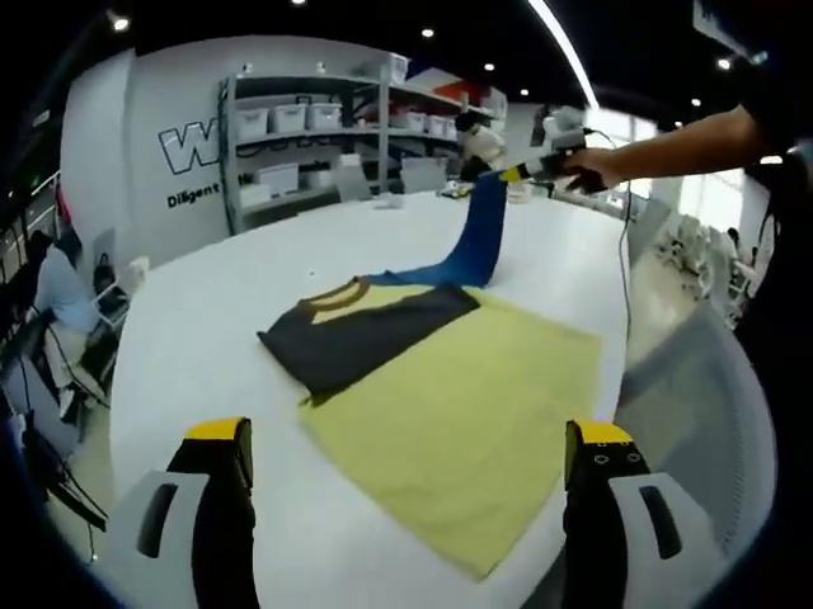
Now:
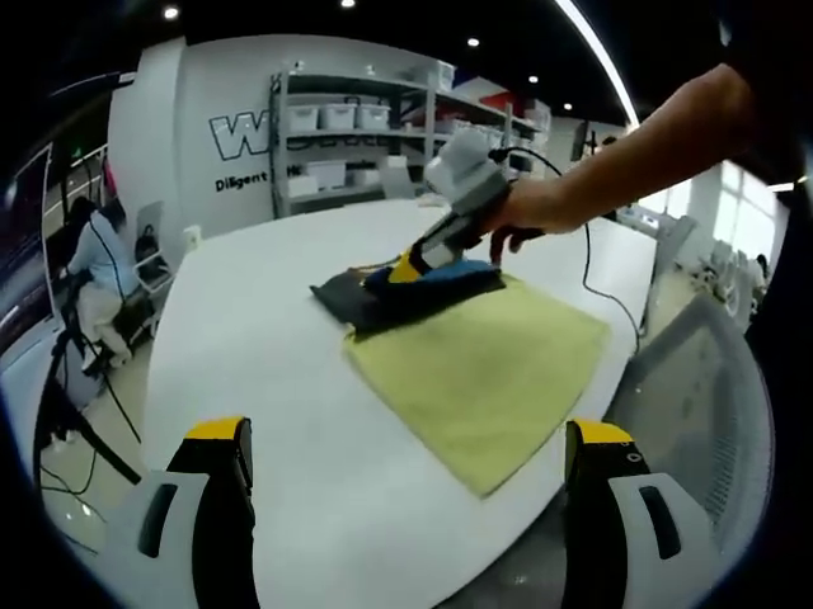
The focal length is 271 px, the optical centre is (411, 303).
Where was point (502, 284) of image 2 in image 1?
[474, 303]
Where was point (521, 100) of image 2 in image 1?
[477, 89]
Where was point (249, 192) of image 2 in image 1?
[202, 205]
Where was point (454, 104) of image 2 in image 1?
[408, 97]
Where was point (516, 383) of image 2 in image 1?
[505, 437]
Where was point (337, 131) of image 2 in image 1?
[288, 133]
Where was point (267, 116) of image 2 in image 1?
[216, 123]
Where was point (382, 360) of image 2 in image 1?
[347, 427]
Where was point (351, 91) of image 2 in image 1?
[301, 91]
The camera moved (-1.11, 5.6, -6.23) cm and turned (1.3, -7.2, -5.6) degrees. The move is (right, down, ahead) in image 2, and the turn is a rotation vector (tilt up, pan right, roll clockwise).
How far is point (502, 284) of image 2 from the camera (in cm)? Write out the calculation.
Match in image 1: (474, 303)
Lens distortion: small
Without the rotation = (474, 303) rotated by (-1.3, 7.2, 5.6) degrees = (511, 317)
Parallax in y = 317 − 284 = 33 px
Pixels from centre = 317 − 303 = 14 px
Depth = (focal length × move down − pixels from centre × move ahead) ÷ parallax = (271 × 5.6 − 14 × (-6.23)) ÷ 33 = (1517.6 − (-87.22)) ÷ 33 = 1604.82 ÷ 33 = 48.6 cm
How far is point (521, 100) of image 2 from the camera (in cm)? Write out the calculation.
Match in image 1: (477, 89)
Lens distortion: too large to triangulate
Depth by eye ≈ 385.9 cm
